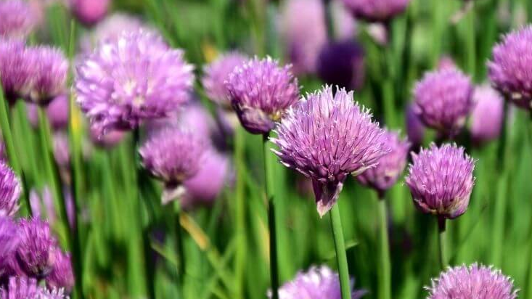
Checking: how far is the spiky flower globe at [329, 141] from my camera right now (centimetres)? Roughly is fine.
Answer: Depth: 35 centimetres.
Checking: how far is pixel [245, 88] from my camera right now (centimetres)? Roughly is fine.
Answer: Depth: 40 centimetres.
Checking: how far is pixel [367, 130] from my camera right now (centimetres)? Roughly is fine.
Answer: Depth: 36 centimetres.
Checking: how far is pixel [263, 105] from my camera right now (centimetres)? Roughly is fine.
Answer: Depth: 40 centimetres.
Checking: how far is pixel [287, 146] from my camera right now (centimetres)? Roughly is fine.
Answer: Depth: 36 centimetres.
